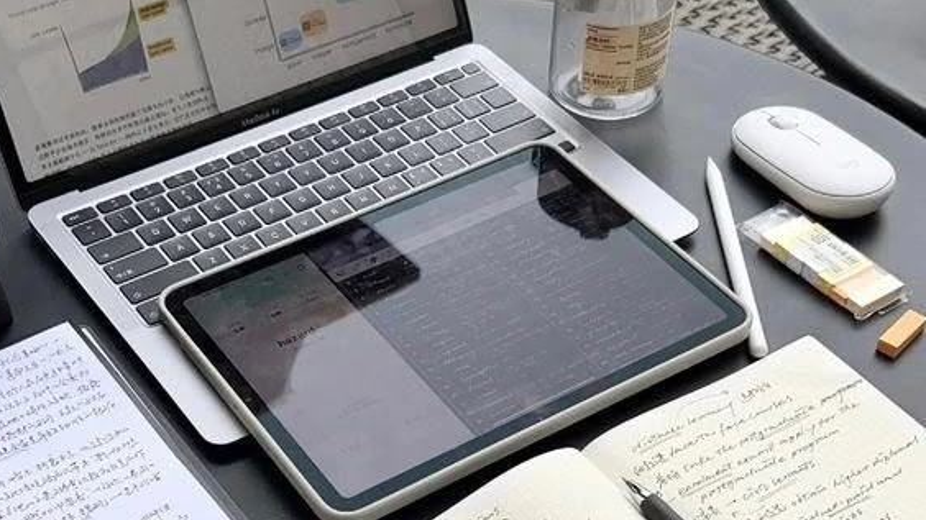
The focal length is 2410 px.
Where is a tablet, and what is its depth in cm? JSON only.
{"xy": [449, 328], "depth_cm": 120.3}
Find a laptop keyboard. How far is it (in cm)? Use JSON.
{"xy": [299, 181], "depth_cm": 130.7}
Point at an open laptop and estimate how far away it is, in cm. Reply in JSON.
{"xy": [219, 10], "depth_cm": 131.2}
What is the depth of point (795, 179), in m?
1.292
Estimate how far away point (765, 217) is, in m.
1.284
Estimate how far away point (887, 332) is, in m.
1.217
